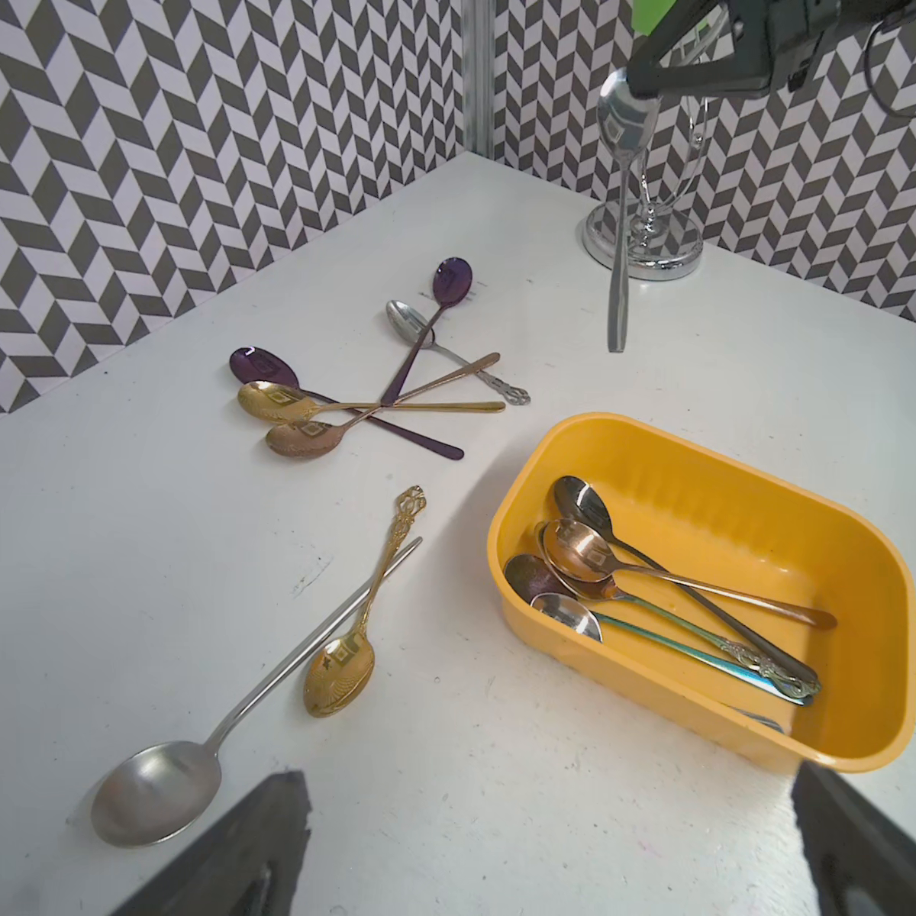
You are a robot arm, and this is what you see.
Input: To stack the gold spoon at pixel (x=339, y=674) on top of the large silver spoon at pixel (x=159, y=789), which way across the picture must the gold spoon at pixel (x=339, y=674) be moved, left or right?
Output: Left.
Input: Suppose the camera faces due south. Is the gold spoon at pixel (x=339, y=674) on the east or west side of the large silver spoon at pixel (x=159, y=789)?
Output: West.
